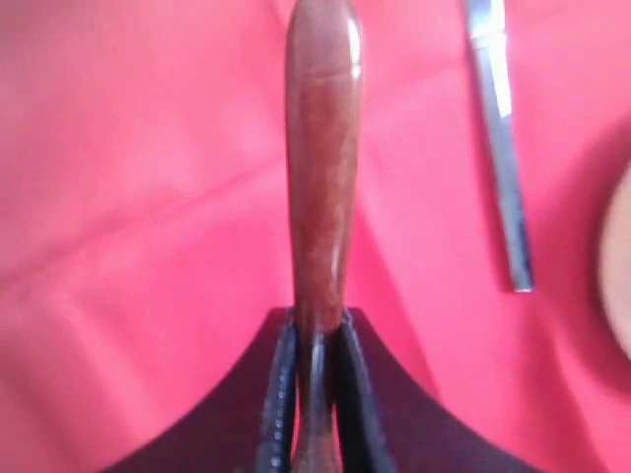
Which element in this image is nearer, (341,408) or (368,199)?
(341,408)

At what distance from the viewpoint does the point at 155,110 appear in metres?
0.199

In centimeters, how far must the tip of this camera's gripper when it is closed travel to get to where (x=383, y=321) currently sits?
10.9

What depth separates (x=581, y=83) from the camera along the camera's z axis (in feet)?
0.686

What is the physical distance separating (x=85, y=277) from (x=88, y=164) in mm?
49

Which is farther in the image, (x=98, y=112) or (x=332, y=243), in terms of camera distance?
(x=98, y=112)

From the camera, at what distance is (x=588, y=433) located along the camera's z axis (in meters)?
0.238

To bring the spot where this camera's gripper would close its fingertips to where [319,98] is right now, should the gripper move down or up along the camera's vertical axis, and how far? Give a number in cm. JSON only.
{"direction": "up", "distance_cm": 5.1}

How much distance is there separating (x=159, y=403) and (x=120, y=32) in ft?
0.525

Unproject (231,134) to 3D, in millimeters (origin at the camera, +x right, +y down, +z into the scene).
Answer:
(-34, -33, 203)

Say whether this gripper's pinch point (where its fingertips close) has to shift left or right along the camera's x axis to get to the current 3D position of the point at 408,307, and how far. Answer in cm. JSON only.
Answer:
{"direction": "right", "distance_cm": 4.2}

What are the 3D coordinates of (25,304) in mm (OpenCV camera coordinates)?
(-123, 38, 209)

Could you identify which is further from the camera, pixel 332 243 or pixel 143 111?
pixel 143 111

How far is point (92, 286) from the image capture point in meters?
0.210

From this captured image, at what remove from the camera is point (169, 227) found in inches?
8.19

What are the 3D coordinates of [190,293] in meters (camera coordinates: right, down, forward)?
(-0.054, 0.035, 0.214)

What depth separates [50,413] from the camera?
0.717 feet

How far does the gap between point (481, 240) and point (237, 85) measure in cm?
12.7

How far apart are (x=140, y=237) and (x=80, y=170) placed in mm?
36

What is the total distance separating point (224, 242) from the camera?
0.211 metres

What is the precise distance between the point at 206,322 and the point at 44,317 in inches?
2.68

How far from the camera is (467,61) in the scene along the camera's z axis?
0.204 metres

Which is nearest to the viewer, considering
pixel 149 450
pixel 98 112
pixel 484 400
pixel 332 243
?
pixel 149 450

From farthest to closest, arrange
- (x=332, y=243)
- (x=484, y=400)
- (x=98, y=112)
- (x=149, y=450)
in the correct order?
(x=484, y=400) > (x=98, y=112) > (x=332, y=243) > (x=149, y=450)

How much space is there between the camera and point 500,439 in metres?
0.236

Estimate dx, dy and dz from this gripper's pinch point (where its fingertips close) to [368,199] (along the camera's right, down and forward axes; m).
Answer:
(0.022, -0.038, 0.093)
